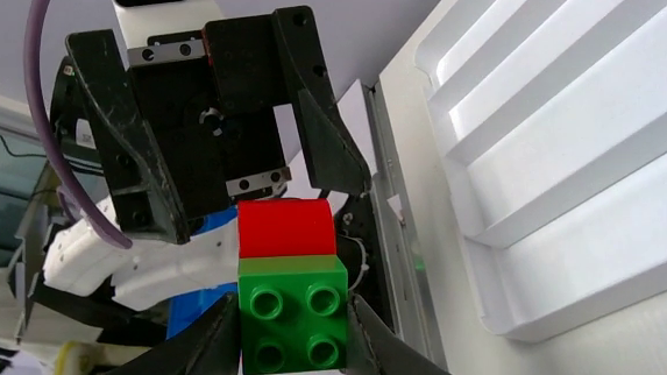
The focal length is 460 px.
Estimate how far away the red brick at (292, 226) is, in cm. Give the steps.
Real span: about 3.1 cm
Opposite edges: (238, 229), (334, 225)
Span in pixels = sqrt((334 - 238)^2 + (229 - 225)^2) = 96 px
Distance from the camera = focal length * real span / span in pixels = 460 * 3.1 / 96 = 14.9 cm
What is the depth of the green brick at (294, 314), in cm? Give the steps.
Real span: about 3.4 cm
Opposite edges: (291, 257), (297, 370)
Span in pixels = sqrt((297 - 291)^2 + (370 - 257)^2) = 113 px
Distance from the camera = focal length * real span / span in pixels = 460 * 3.4 / 113 = 13.8 cm
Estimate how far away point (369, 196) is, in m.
0.577
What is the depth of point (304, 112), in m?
0.241
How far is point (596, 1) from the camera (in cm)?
36.7
